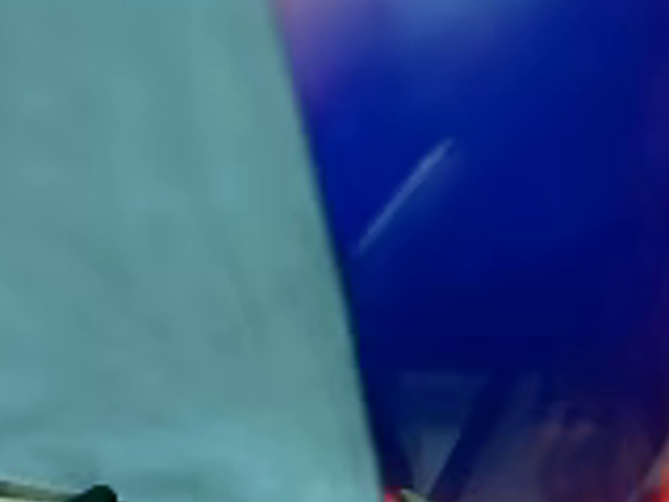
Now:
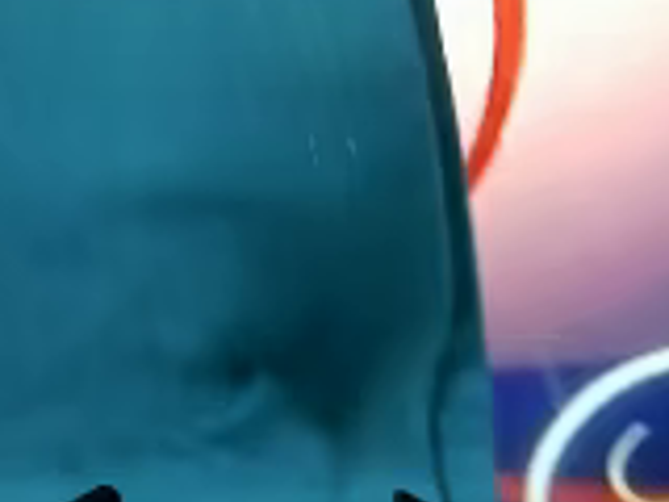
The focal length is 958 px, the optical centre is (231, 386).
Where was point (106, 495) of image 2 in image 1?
on the gripper
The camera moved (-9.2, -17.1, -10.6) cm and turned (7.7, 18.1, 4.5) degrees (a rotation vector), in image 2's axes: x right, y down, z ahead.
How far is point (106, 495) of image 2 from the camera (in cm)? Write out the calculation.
In image 1: it moves with the camera, so can't triangulate
Depth by eye ≈ 15.8 cm
